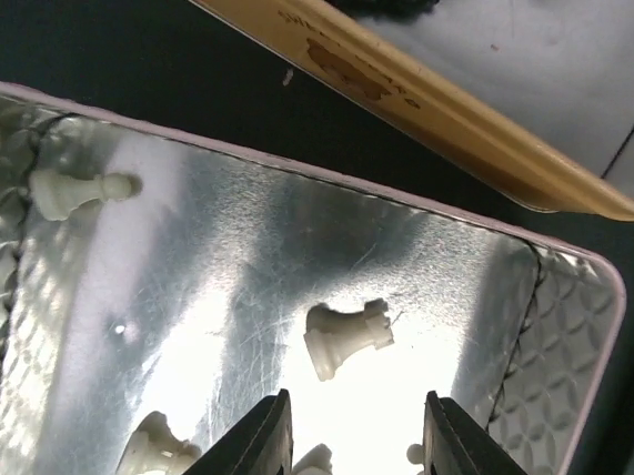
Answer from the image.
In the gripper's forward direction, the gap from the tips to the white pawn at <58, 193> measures 54 millimeters.
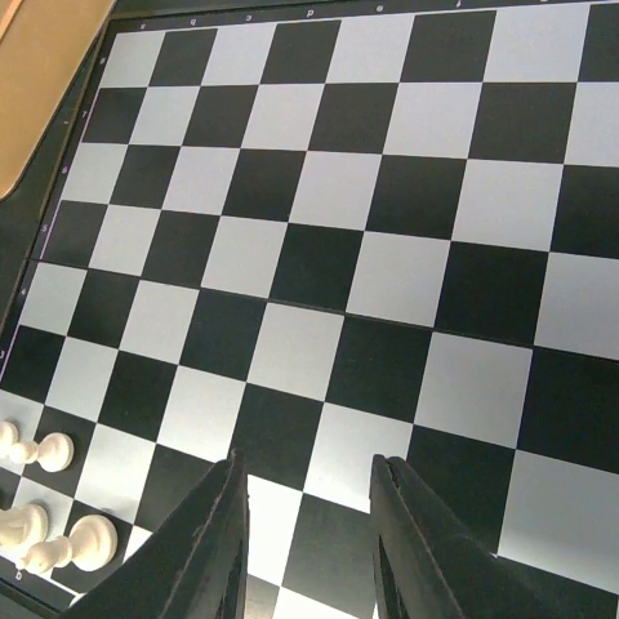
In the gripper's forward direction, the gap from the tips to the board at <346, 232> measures 113 millimeters.
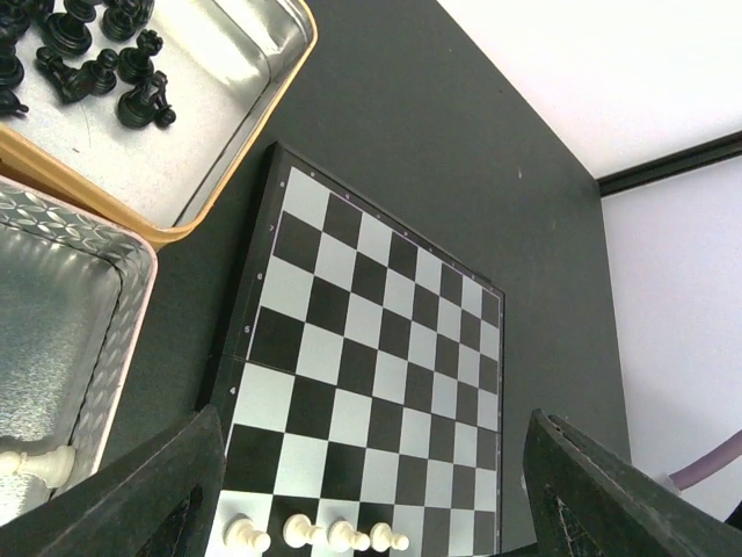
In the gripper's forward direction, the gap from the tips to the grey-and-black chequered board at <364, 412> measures 157 millimeters.
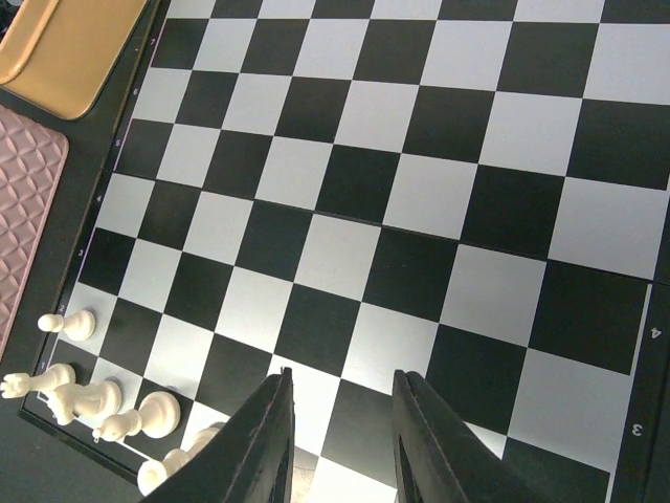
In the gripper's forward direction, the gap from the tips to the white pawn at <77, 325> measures 94 millimeters.
